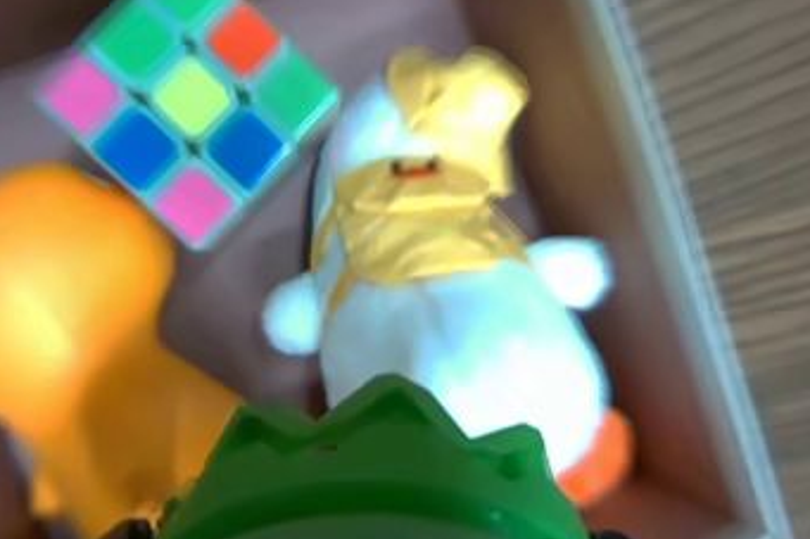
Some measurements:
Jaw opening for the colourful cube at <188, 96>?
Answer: about 59 mm
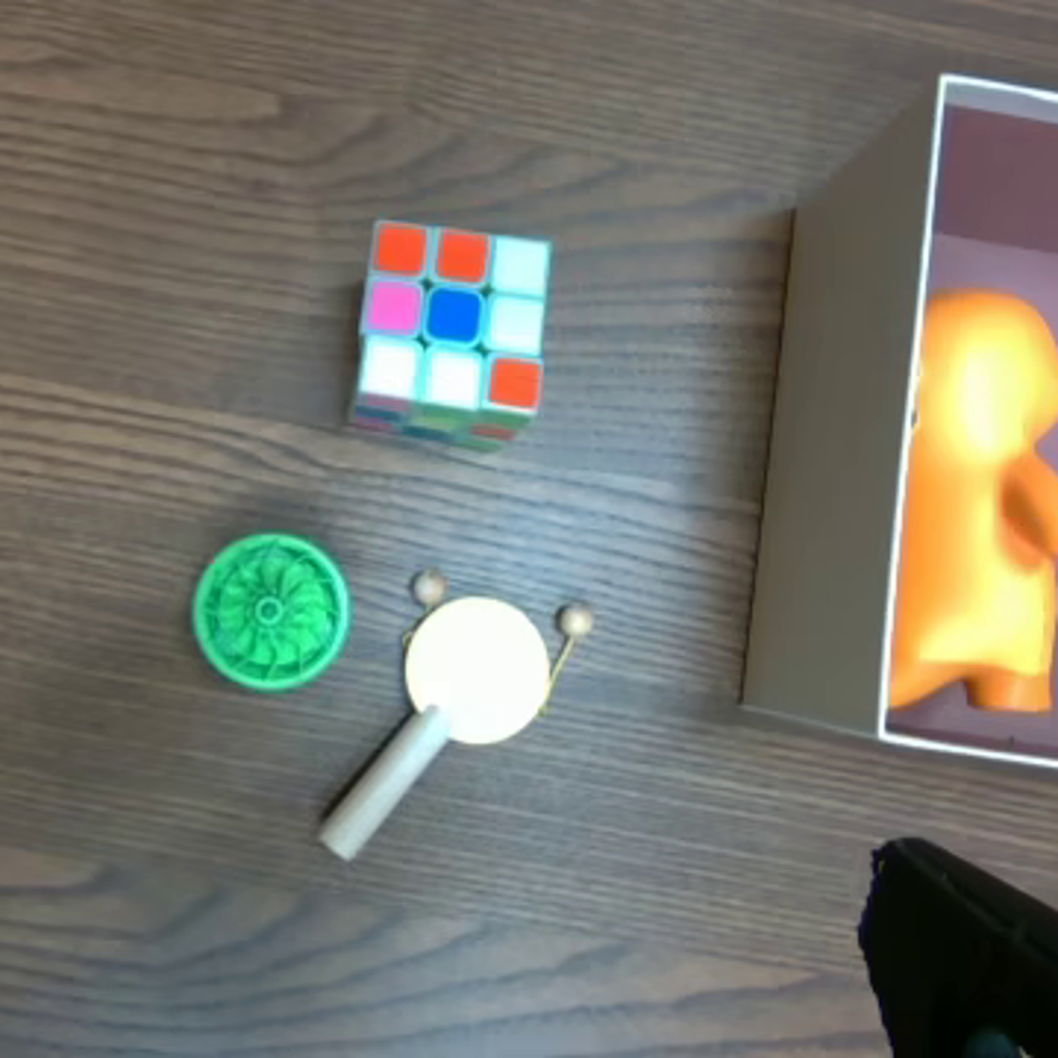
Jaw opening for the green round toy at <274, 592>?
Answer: about 52 mm
